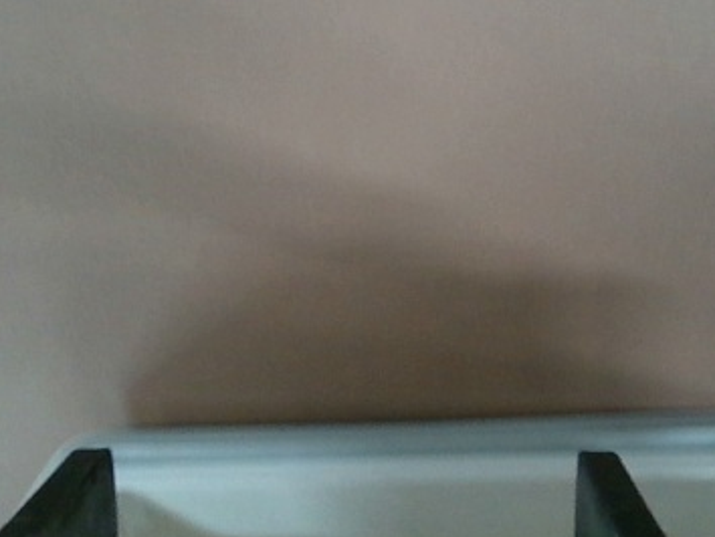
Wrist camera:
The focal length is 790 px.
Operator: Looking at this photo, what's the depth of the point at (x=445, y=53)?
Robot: The depth is 25.0 centimeters.
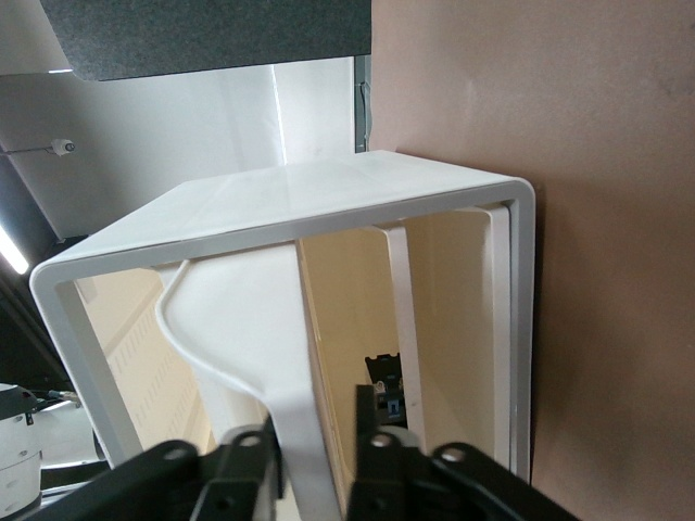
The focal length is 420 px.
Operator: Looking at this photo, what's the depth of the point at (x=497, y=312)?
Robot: The depth is 29.0 centimeters.
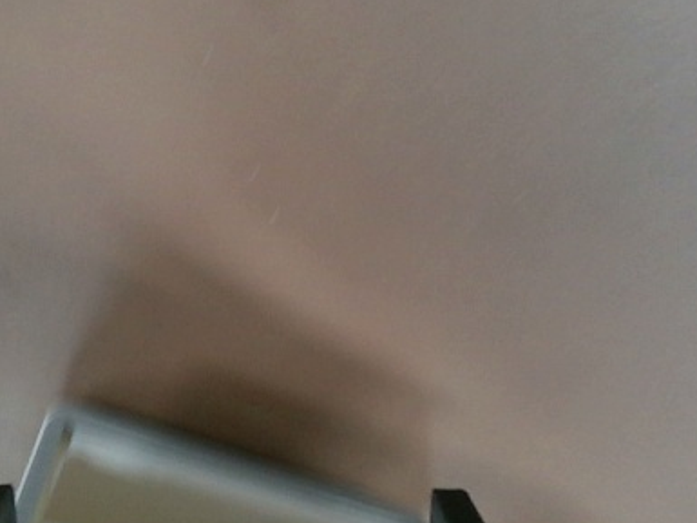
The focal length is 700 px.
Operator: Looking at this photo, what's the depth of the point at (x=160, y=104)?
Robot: The depth is 29.3 centimeters.
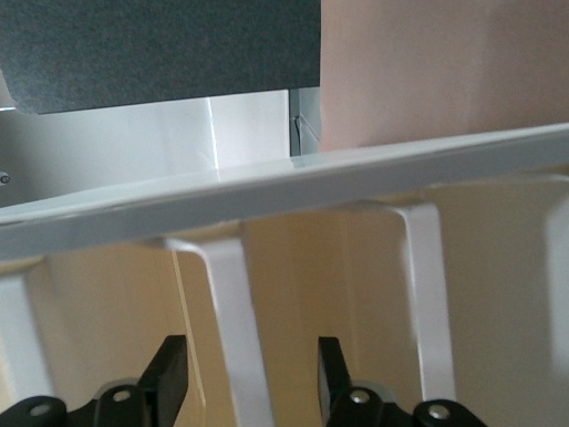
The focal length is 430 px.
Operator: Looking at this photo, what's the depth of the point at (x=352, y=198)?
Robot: The depth is 13.4 centimeters.
